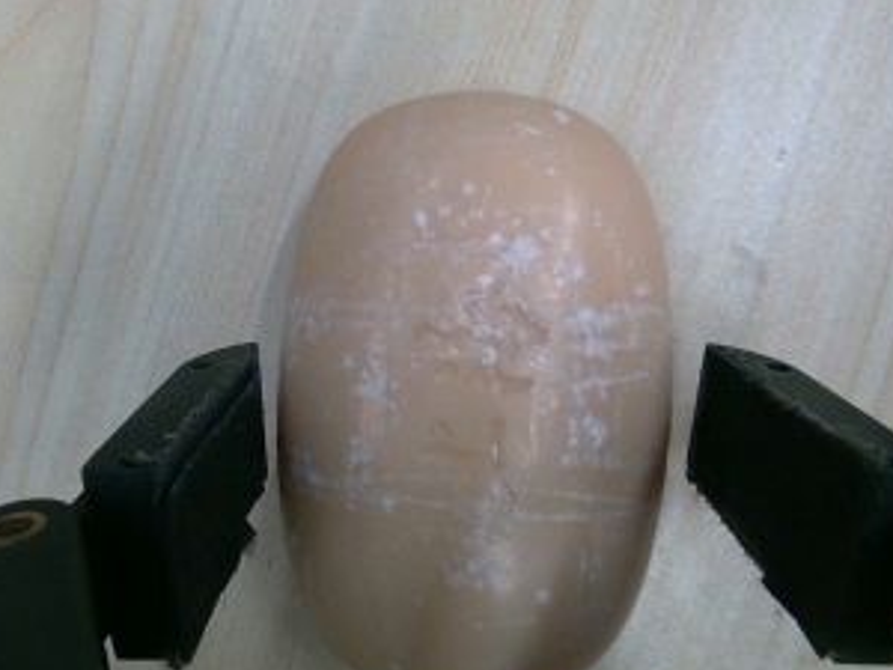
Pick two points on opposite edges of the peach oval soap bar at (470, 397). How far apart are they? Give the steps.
Real size ~ 4.8 cm
Edge pixels: (278, 397), (668, 397)
Size in pixels = 668 - 278 = 390 px
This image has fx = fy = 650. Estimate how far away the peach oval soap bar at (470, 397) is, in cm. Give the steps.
Depth = focal length * real size / size in pixels = 650 * 4.8 / 390 = 8.0 cm
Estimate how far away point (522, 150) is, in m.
0.077
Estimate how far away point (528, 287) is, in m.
0.074
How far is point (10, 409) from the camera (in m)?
0.117
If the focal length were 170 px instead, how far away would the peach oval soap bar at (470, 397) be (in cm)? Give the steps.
Depth = focal length * real size / size in pixels = 170 * 4.8 / 390 = 2.1 cm
